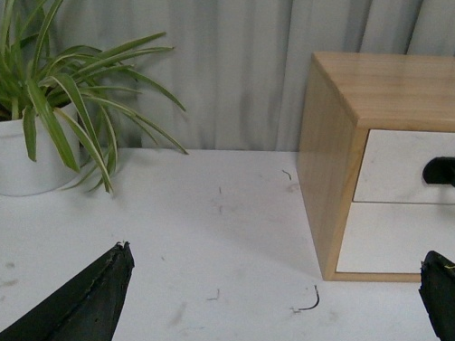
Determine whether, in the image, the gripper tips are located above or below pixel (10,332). The gripper tips appear above pixel (10,332) in the image.
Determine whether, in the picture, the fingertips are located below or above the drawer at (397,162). In the picture, the fingertips are below the drawer at (397,162).
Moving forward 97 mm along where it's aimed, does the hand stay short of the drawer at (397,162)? Yep
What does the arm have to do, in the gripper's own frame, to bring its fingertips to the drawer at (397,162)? The hand-frame displacement from the fingertips to the drawer at (397,162) is 142 mm right, 93 mm down and 222 mm forward.
